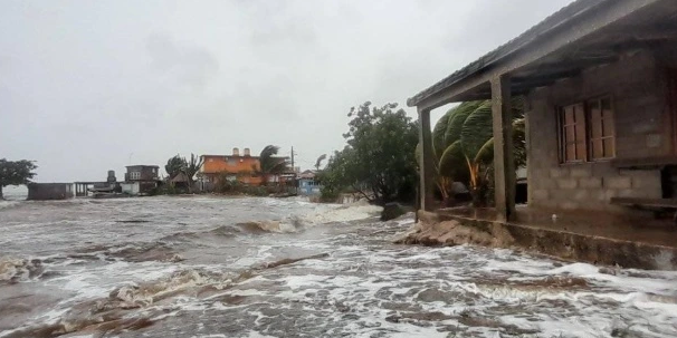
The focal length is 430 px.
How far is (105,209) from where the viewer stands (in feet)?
86.7

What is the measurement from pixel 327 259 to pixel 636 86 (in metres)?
5.36

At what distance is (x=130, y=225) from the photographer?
1598 cm

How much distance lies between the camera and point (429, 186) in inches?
389

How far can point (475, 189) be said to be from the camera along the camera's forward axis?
1287cm

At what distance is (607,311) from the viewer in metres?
3.11

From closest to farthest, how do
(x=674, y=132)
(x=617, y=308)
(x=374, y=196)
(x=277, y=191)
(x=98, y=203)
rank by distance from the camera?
(x=617, y=308) < (x=674, y=132) < (x=374, y=196) < (x=98, y=203) < (x=277, y=191)

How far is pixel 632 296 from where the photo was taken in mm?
3316

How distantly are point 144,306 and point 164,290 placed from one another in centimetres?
94

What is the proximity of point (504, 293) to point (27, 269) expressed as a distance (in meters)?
7.71

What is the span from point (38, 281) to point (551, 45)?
7945 mm

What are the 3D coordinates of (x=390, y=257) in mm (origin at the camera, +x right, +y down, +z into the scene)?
(841, 1424, 6945)

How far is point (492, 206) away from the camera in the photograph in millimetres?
11716

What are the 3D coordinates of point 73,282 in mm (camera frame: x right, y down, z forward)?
(-3881, 1670, 6428)

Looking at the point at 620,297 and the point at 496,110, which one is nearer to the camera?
the point at 620,297

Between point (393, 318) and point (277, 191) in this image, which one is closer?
point (393, 318)

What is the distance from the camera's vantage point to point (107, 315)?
14.4 ft

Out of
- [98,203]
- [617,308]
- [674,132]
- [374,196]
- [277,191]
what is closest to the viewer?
[617,308]

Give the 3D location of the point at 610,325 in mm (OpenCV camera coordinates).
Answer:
(1814, 1043, 2831)

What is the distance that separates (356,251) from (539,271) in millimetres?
3922

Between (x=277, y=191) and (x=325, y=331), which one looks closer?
(x=325, y=331)

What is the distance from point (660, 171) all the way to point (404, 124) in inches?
505

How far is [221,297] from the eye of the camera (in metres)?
4.88
